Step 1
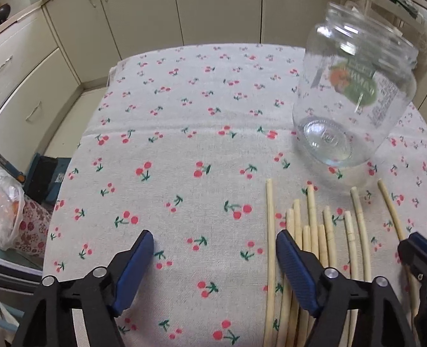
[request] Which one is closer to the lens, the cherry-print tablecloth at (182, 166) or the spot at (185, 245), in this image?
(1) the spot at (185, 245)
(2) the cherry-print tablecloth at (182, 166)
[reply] 1
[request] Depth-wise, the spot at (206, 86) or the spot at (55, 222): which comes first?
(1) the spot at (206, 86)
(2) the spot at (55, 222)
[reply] 2
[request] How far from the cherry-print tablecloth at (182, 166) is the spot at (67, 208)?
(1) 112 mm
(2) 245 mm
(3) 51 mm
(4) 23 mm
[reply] 1
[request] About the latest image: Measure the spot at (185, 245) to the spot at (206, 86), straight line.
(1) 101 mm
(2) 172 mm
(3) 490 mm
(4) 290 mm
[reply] 2
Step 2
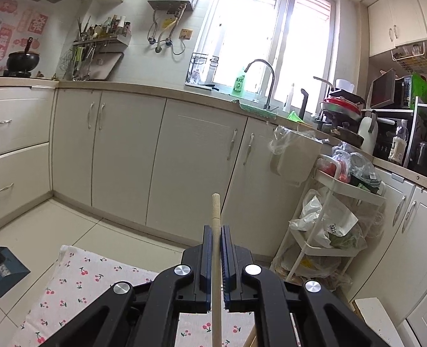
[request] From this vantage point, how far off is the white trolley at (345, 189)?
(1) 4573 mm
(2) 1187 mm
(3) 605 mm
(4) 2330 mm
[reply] 3
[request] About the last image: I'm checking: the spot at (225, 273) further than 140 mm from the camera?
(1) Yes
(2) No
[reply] 2
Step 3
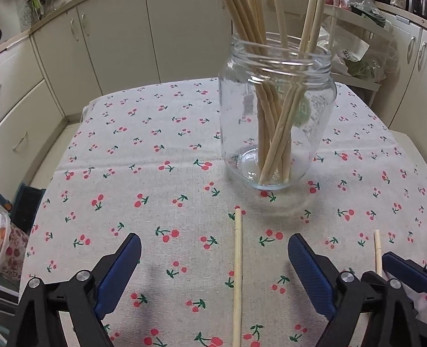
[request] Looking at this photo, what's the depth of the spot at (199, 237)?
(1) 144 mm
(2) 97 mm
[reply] 1
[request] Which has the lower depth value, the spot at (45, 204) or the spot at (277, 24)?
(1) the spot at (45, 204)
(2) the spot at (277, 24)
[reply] 1
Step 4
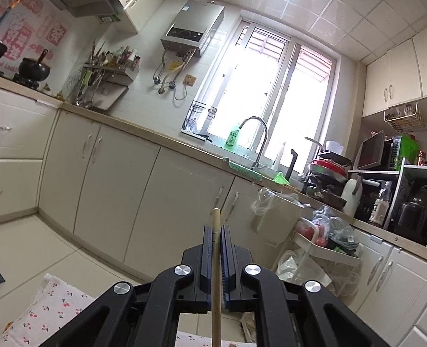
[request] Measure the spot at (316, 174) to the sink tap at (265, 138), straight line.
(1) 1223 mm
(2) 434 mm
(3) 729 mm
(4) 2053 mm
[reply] 2
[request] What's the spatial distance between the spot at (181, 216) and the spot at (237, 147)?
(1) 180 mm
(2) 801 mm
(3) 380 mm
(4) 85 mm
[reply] 2
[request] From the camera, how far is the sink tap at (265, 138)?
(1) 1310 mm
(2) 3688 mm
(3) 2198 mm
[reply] 1
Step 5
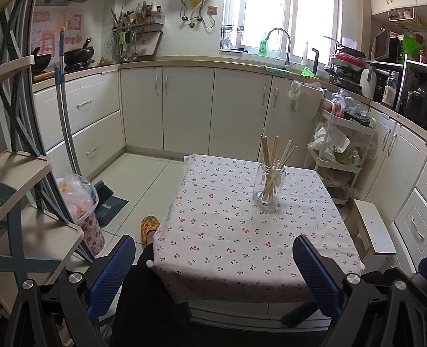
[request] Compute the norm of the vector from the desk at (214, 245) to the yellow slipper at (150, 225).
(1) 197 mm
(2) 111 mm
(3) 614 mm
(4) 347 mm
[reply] 3
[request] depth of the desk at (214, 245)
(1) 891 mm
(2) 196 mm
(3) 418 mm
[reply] 3
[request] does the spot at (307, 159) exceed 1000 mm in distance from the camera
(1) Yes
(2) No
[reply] 1
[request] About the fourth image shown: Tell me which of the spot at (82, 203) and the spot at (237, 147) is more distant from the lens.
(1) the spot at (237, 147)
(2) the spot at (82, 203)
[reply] 1
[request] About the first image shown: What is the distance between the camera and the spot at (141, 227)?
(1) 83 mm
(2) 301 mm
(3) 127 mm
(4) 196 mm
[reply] 3
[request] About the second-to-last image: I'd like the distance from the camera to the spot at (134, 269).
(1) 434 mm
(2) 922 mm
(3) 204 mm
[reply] 2
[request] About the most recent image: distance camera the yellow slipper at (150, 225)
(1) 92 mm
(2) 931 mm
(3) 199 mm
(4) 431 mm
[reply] 2
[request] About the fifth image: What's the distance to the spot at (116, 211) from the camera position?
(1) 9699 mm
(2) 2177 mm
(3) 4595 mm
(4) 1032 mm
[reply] 4
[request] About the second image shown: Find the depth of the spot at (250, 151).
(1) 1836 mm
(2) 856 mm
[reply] 2
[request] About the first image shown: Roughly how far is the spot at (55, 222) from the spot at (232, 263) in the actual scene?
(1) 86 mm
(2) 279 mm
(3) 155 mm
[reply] 3
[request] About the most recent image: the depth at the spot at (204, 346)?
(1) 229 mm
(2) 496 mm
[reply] 2
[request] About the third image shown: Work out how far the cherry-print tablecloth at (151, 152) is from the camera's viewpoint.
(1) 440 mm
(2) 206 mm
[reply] 2
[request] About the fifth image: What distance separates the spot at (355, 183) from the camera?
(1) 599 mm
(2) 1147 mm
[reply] 2
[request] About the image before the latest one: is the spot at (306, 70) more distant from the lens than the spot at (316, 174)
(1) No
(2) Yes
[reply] 2
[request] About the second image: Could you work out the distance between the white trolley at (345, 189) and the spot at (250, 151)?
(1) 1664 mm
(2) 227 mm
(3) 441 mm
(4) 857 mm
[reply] 3
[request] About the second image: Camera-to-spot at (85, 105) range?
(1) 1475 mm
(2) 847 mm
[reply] 2
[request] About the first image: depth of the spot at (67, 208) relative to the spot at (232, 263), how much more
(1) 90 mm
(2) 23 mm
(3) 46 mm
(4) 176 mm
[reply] 2
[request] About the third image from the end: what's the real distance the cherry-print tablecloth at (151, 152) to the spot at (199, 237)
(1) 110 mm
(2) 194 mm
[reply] 1
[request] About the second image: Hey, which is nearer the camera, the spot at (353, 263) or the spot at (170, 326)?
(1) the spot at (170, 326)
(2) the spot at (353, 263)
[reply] 1
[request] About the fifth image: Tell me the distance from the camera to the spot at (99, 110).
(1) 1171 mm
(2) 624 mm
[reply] 1
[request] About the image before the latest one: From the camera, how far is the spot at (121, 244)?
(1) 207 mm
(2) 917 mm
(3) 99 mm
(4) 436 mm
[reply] 2
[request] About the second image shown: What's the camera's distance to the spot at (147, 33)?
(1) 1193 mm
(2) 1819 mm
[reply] 1
